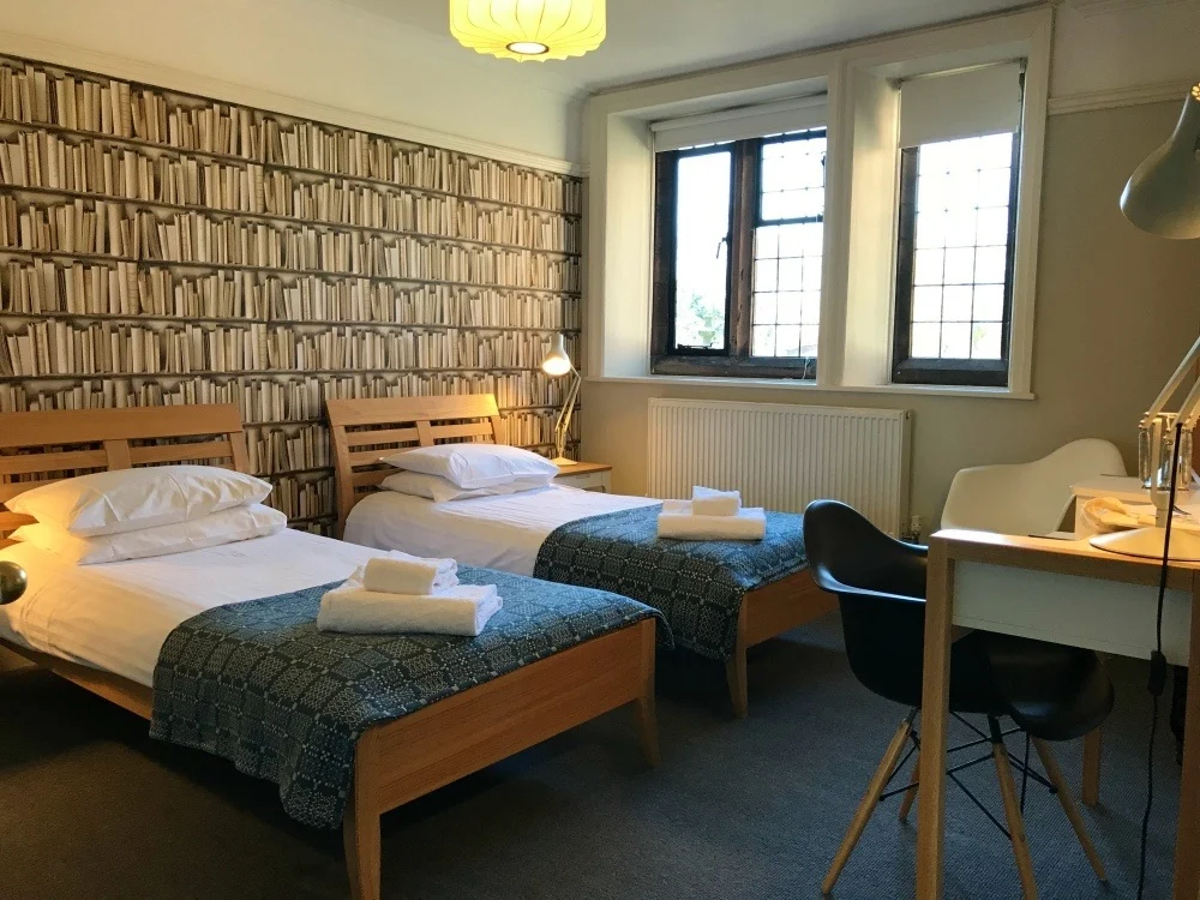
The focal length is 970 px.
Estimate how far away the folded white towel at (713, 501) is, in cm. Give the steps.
Opposite edges: (691, 499), (742, 505)
Physical size ≈ 19.7 cm
Apparent size = √((742 − 691)² + (505 − 499)²) = 51 px
Distance from the camera = focal length × physical size ÷ apparent size = 970 × 19.7 ÷ 51 = 374.7 cm
